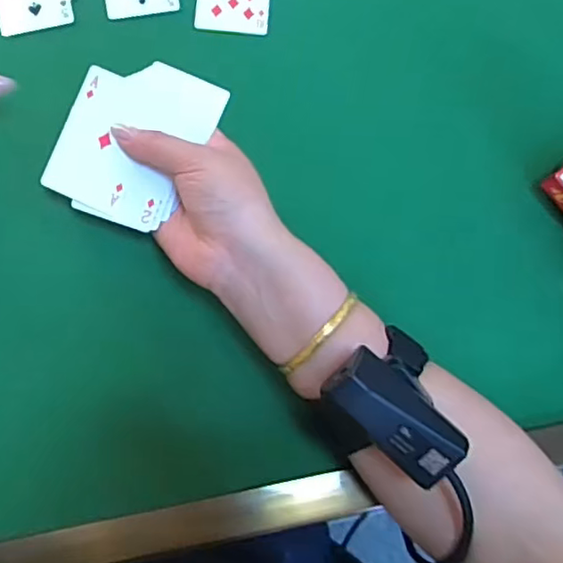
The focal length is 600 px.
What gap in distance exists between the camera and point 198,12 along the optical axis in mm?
456

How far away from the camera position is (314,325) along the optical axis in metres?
0.351

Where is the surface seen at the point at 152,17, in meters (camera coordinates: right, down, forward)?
(-0.103, -0.209, 0.450)

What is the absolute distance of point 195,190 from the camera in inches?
13.83

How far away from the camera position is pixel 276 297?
351mm

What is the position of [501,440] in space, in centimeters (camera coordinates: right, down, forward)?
(11.4, 8.4, 35.7)

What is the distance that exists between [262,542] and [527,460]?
10.04 inches

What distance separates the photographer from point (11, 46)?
1.401 ft

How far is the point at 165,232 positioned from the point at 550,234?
272mm

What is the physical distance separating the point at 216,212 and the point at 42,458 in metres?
0.208

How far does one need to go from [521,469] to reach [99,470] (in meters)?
0.257

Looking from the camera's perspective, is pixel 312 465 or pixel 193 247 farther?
pixel 312 465

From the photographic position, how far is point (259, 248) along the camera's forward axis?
34.9 centimetres

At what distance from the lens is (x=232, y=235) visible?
35.0 centimetres

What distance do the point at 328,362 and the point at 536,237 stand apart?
210mm

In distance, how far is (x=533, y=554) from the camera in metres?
0.337

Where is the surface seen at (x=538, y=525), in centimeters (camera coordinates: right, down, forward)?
(12.6, 12.1, 34.2)

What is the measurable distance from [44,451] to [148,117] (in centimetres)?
23.6

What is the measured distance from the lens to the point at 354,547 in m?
0.656
